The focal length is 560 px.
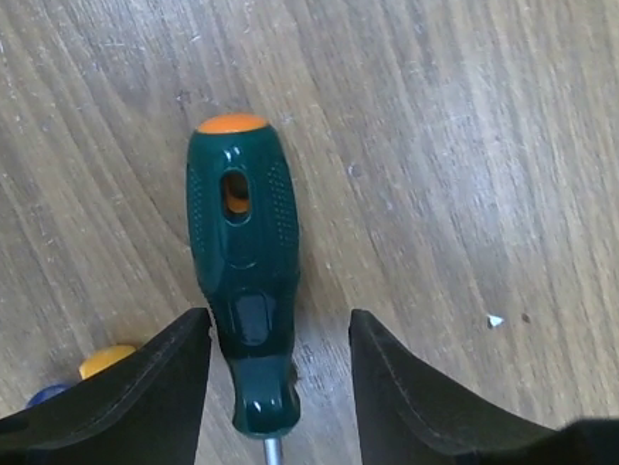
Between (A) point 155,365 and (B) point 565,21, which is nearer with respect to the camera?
(A) point 155,365

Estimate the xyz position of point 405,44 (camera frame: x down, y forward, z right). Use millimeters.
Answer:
(-48, 144, 25)

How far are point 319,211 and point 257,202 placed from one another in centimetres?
2.9

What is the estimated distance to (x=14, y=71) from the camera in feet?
0.463

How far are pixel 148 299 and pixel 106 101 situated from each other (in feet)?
0.183

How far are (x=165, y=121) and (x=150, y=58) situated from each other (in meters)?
0.016

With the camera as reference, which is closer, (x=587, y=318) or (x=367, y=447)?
(x=367, y=447)

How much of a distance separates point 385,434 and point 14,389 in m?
0.129

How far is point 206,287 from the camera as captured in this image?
0.452ft

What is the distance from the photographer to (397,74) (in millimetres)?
146

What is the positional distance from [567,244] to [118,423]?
0.440 feet

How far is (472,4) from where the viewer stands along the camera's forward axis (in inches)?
5.61

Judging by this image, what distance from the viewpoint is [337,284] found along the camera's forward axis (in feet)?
0.525

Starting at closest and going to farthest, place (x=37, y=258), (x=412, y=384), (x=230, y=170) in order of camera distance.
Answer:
(x=412, y=384) < (x=230, y=170) < (x=37, y=258)

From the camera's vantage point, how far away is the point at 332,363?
0.166m

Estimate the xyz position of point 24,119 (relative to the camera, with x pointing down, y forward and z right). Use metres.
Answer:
(-0.029, 0.144, -0.075)

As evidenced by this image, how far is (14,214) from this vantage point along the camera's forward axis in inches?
5.93

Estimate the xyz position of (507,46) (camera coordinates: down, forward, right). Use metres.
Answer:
(-0.048, 0.145, 0.051)

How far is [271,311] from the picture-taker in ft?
0.454

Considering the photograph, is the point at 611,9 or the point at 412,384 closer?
the point at 412,384

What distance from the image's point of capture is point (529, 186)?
0.510ft

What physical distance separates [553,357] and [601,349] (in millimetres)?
15

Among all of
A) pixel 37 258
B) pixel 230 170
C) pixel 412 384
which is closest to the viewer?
pixel 412 384
